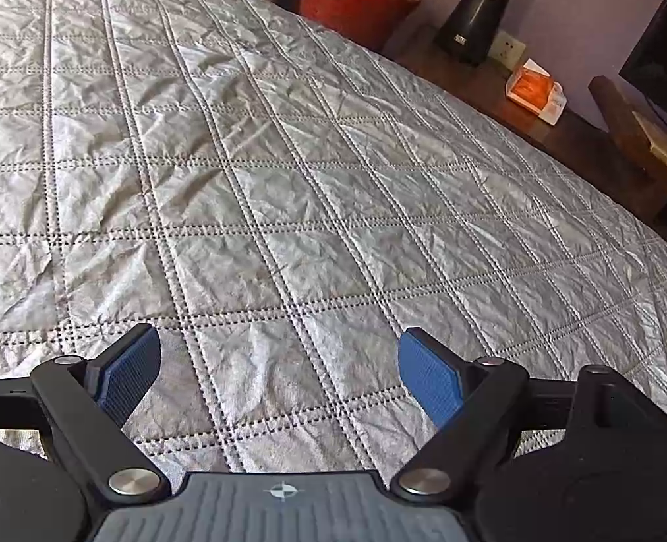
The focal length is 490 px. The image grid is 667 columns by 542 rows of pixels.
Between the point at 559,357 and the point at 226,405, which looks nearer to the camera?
the point at 226,405

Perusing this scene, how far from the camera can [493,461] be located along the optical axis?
2.75 inches

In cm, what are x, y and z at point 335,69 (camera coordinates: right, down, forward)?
(0.4, -16.7, 38.7)

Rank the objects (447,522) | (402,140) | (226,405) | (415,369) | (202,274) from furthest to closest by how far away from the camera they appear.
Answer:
(402,140) → (202,274) → (226,405) → (415,369) → (447,522)

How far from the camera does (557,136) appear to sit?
2.991 feet

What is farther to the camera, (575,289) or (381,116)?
(381,116)

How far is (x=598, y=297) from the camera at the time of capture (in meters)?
0.33

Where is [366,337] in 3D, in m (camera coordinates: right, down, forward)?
(0.015, 0.030, 0.220)

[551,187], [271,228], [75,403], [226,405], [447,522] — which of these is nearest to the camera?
[447,522]

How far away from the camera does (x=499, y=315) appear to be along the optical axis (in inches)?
10.47

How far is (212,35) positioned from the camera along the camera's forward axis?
13.71 inches

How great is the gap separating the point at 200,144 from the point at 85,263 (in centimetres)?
10.6

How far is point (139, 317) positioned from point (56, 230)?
0.187 ft

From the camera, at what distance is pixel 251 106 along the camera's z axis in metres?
0.30

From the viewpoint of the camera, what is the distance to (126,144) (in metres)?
0.24

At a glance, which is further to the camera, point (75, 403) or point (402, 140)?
point (402, 140)

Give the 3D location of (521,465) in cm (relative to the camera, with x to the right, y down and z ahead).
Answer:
(2.6, 2.6, 6.0)

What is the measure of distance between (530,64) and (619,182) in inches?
12.27

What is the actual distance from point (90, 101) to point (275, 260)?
0.15 metres

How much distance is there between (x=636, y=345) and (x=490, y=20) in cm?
84.8

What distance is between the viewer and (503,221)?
1.100 feet

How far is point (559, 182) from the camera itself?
424 mm

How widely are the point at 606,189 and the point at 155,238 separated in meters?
0.89
